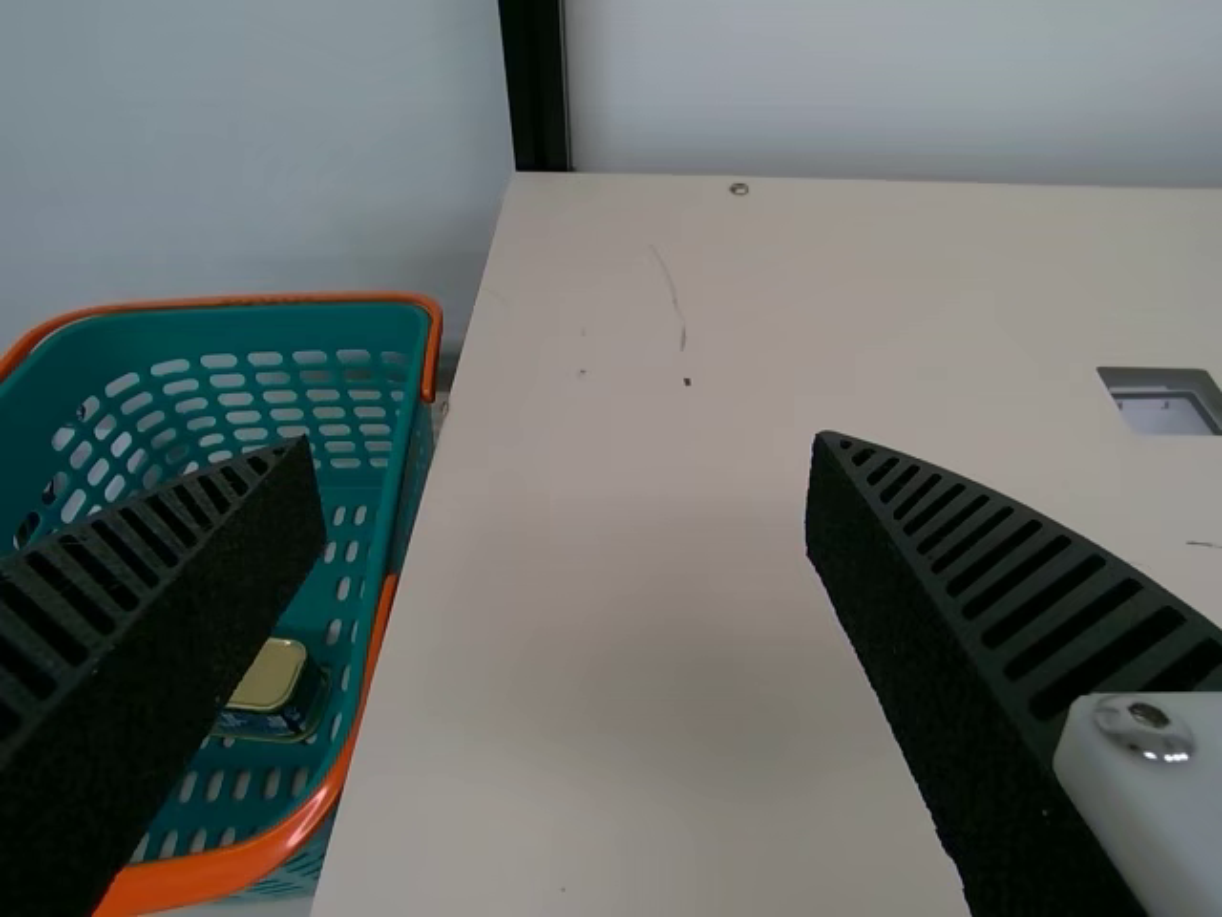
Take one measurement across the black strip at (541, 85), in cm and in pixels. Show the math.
Actual size ≈ 3.8 cm
Edge pixels: (508, 87), (563, 84)
Size in the image = sqrt((563 - 508)^2 + (87 - 84)^2) = 55 px
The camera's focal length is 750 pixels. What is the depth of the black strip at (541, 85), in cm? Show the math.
Depth = focal length * actual size / size in the image = 750 * 3.8 / 55 = 51.8 cm
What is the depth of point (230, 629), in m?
0.103
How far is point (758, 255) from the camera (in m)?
0.487
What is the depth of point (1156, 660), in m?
0.073
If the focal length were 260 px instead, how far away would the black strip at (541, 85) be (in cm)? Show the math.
Depth = focal length * actual size / size in the image = 260 * 3.8 / 55 = 18.0 cm
